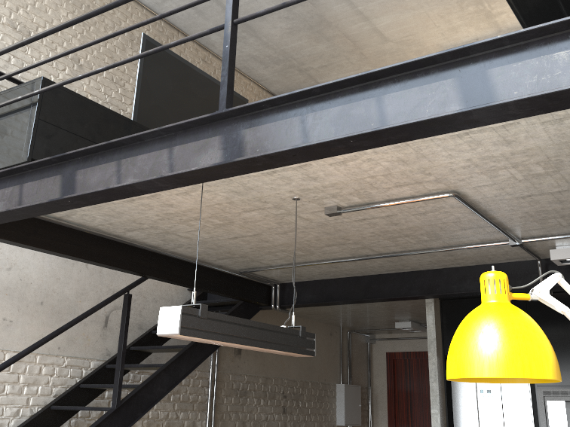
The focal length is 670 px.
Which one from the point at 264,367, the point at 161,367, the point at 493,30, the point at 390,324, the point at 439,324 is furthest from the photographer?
the point at 390,324

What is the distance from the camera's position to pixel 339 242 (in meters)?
4.75

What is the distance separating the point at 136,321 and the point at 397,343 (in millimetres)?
4861

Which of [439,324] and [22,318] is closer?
[22,318]

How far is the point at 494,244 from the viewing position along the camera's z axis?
4576mm

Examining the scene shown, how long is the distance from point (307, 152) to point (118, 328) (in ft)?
13.4

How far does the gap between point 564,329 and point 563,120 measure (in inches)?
150

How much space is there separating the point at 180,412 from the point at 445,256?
3.12 m

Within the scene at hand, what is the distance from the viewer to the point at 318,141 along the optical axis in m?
2.41

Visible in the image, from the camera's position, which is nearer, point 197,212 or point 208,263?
point 197,212

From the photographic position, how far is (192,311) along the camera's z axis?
2853mm

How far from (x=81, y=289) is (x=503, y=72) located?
4.50 meters

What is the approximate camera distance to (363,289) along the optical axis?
19.2 feet

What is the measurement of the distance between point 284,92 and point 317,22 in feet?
5.74

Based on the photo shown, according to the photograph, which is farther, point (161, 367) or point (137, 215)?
point (161, 367)

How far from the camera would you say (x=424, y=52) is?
7.62 metres

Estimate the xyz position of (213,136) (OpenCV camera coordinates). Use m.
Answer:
(-0.30, -0.32, 2.80)

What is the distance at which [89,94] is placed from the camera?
6.09 meters

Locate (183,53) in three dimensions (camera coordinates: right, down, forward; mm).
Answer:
(-1132, -1789, 7317)

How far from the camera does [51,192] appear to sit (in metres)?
3.33

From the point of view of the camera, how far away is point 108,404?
5.88 metres

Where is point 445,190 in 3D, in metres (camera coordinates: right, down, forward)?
(0.86, -0.12, 3.59)

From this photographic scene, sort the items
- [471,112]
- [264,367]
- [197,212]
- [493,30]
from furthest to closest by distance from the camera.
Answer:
[264,367] > [493,30] > [197,212] > [471,112]
